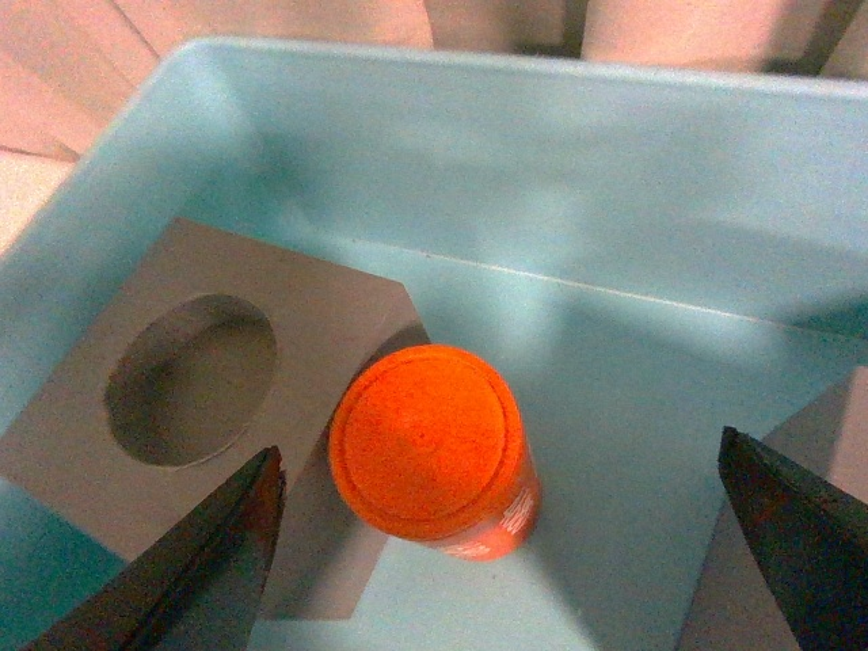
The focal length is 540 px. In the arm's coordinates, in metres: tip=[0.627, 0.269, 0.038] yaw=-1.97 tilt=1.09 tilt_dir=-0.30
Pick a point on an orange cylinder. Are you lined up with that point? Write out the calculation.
Orange cylinder: at (431, 455)
Going straight down, the gripper lands at: (487, 486)
Offset right in the picture ≈ -0.012 m
Offset up in the picture ≈ 0.008 m
Picture right, in the arm's axes = (cos(yaw), sin(yaw)) = (cos(-1.97), sin(-1.97)) = (-0.389, -0.921)
Picture up, in the arm's axes = (-sin(yaw), cos(yaw)) = (0.921, -0.389)
Move = offset right × picture right + offset up × picture up = -0.012 × (-0.389, -0.921) + 0.008 × (0.921, -0.389) = (0.012, 0.008) m
Target = tip + move = (0.627, 0.269) + (0.012, 0.008) = (0.639, 0.277) m
Distance to move = √(0.012² + 0.008²) = 0.014 m
Lined up (within 0.02 m)? 0.014 < 0.02, so yes
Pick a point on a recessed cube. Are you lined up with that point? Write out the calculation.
Recessed cube: at (190, 393)
Going straight down, the gripper lands at: (487, 486)
Offset right in the picture ≈ -0.086 m
Offset up in the picture ≈ 0.033 m
Picture right, in the arm's axes = (cos(yaw), sin(yaw)) = (cos(-1.97), sin(-1.97)) = (-0.389, -0.921)
Picture up, in the arm's axes = (-sin(yaw), cos(yaw)) = (0.921, -0.389)
Move = offset right × picture right + offset up × picture up = -0.086 × (-0.389, -0.921) + 0.033 × (0.921, -0.389) = (0.064, 0.066) m
Target = tip + move = (0.627, 0.269) + (0.064, 0.066) = (0.691, 0.335) m
Distance to move = √(0.064² + 0.066²) = 0.092 m
Lined up (within 0.02 m)? 0.092 ≥ 0.02, so no
